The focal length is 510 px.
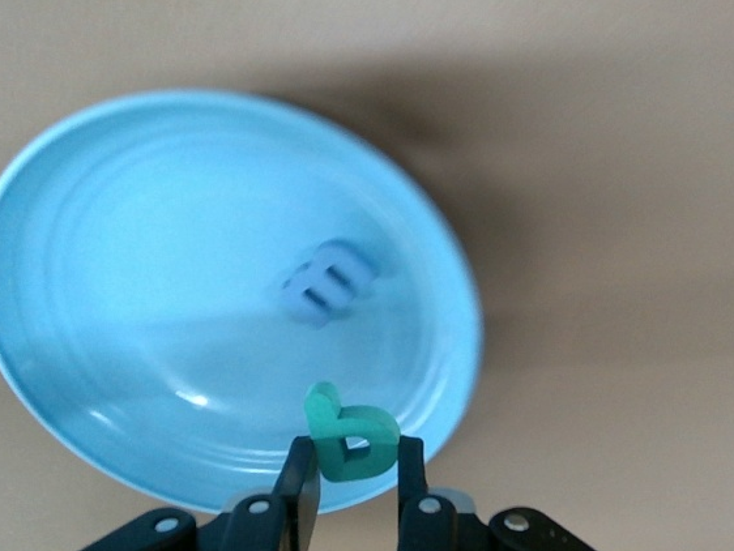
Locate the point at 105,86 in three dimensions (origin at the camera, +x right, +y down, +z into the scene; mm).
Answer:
(-96, -69, 189)

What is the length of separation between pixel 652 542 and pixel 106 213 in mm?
325

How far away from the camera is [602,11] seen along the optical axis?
16.6 cm

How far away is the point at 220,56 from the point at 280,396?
14.6 centimetres

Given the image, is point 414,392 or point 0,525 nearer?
point 414,392

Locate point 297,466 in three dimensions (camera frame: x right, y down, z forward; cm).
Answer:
(-1.9, 5.3, 14.1)

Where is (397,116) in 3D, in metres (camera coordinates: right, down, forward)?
(0.011, -0.058, 0.186)

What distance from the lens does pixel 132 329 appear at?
22.5 centimetres

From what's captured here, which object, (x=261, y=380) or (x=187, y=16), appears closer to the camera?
(x=187, y=16)

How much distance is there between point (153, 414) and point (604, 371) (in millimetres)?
213

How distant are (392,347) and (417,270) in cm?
4.0

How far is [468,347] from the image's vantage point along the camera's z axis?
20.1 centimetres

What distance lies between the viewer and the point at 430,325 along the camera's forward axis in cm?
21.0

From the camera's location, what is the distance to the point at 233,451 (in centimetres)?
25.0

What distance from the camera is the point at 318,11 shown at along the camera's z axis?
0.172 metres

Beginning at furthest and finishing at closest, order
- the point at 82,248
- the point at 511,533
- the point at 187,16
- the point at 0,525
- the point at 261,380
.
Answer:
the point at 0,525 → the point at 261,380 → the point at 82,248 → the point at 187,16 → the point at 511,533

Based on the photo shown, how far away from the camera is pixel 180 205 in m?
0.200

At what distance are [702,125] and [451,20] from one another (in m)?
0.100

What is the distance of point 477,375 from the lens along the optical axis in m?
0.234

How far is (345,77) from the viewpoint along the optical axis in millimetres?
181

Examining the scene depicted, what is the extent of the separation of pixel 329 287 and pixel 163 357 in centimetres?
8.5

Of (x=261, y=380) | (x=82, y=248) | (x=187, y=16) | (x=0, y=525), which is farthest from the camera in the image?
(x=0, y=525)

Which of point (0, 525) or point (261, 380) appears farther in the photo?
point (0, 525)
